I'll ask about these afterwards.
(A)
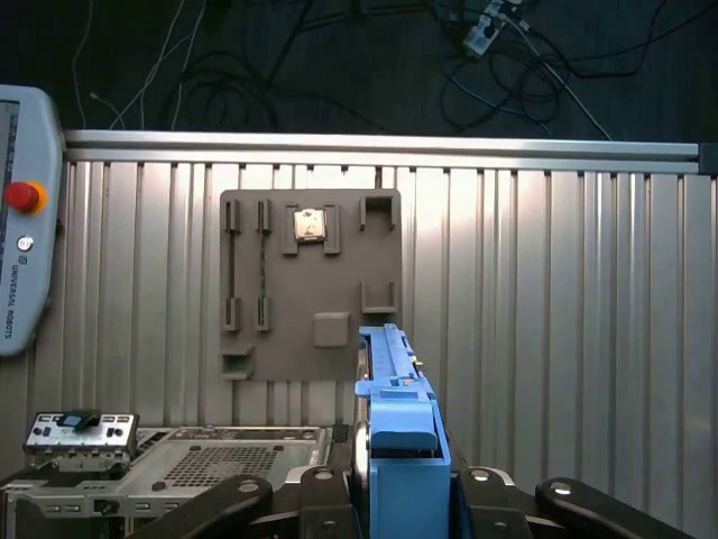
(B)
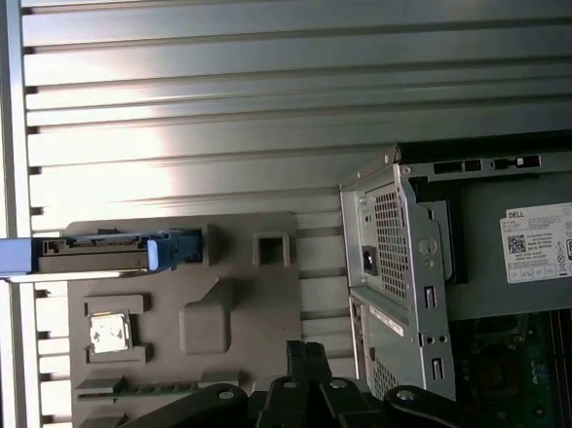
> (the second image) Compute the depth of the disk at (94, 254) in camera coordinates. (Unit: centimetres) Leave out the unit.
21.5
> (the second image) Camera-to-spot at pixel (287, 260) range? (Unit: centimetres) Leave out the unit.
33.2
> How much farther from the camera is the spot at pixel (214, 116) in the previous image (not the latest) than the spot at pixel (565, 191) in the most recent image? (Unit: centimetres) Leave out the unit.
113.2
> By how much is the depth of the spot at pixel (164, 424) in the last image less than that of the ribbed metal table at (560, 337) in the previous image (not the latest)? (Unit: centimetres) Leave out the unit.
42.5
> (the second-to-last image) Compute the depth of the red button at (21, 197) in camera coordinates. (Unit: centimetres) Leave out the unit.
45.9
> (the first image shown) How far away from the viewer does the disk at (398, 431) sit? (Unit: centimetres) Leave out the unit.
10.3
